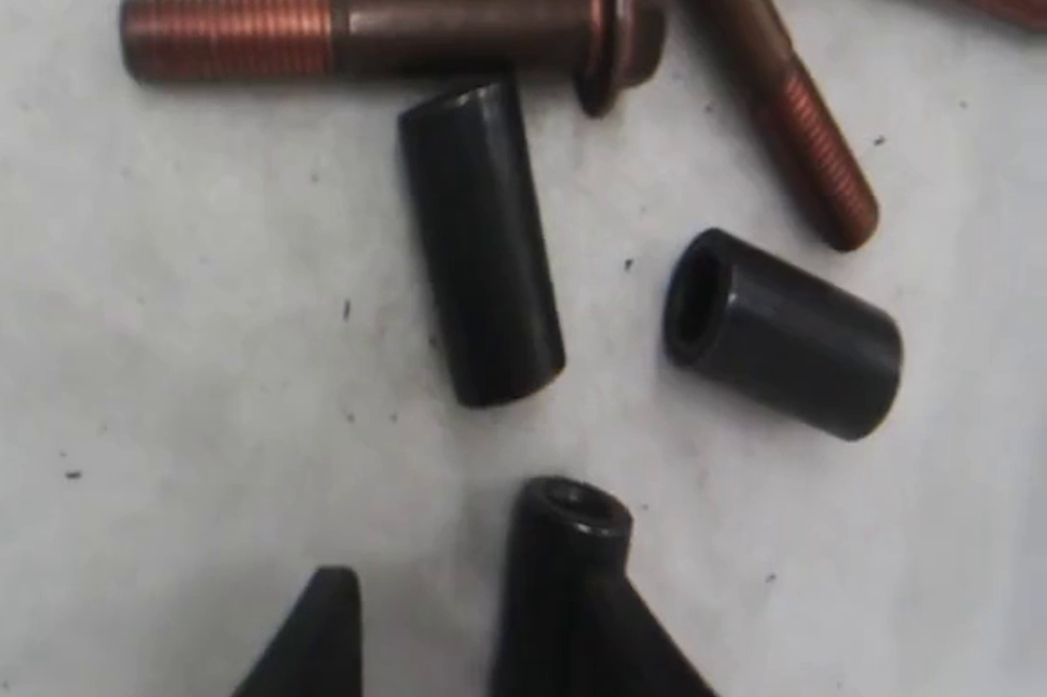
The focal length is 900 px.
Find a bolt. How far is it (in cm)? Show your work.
Position in the image: (595, 26)
Edges: (122, 39), (662, 39)
Size in the image = 662 - 122 = 540 px
Actual size ≈ 6.1 cm
Depth = focal length * actual size / size in the image = 900 * 6.1 / 540 = 10.2 cm
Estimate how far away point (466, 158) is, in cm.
10.2
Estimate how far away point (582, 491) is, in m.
0.123
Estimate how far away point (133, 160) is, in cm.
10.4
